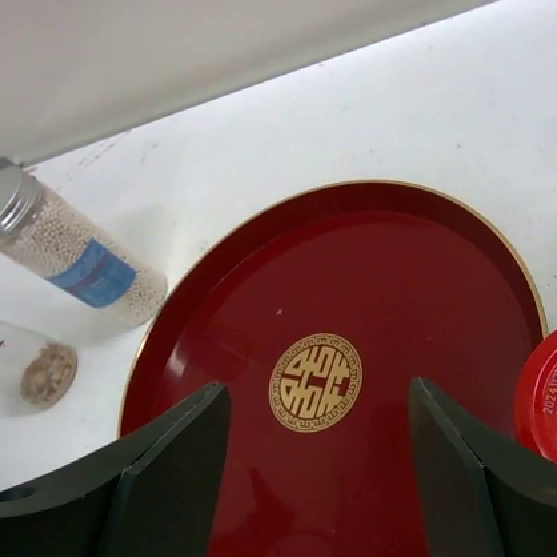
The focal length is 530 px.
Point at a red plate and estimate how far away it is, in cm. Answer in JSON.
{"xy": [361, 287], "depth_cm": 37.3}
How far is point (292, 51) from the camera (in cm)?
55.8
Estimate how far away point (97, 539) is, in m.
0.07
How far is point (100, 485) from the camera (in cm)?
7.7
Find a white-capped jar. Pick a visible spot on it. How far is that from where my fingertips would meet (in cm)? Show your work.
Where the fingertips would meet: pixel (317, 392), depth ≈ 14.9 cm
White-capped jar: pixel (15, 213), depth ≈ 35.2 cm
Ahead = object depth - fingertip depth = 35.2 - 14.9 = 20.3 cm
Right of the fingertips ≈ -21.2 cm
Down from the fingertips ≈ -9.4 cm
Total distance = sqrt(ahead^2 + right^2 + down^2) = sqrt(20.3^2 + (-21.2)^2 + (-9.4)^2) = 30.8 cm
